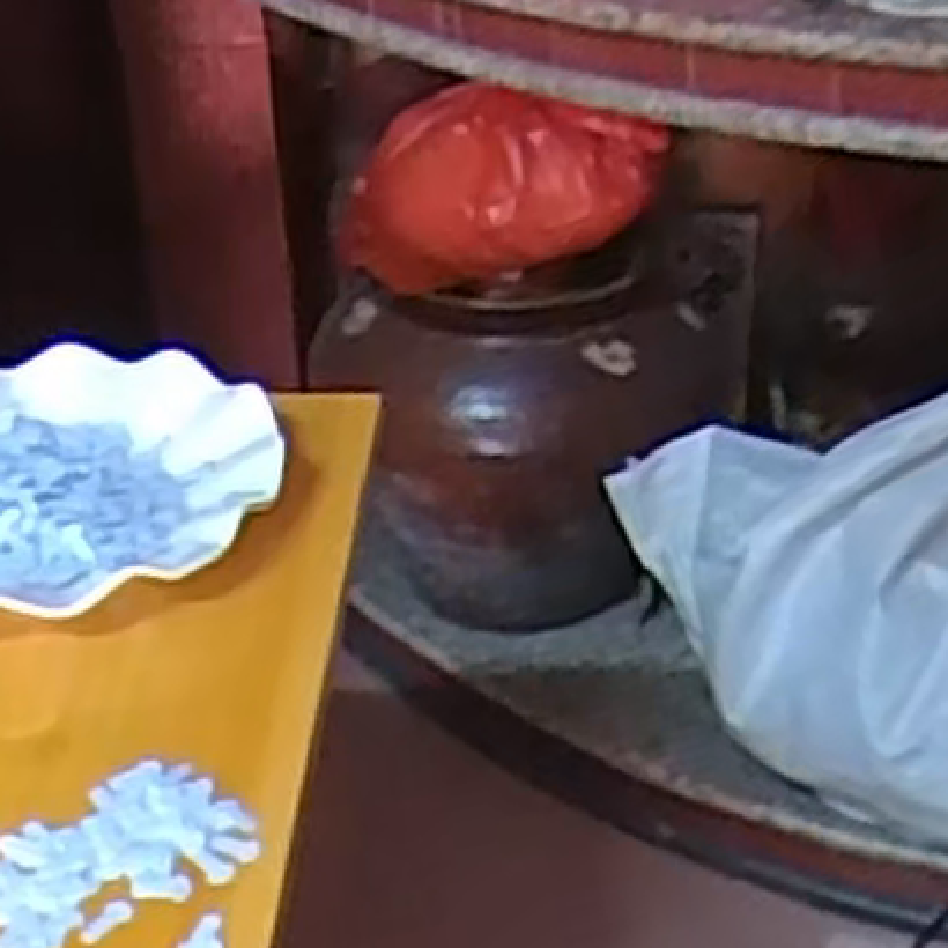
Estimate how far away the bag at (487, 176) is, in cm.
119.2
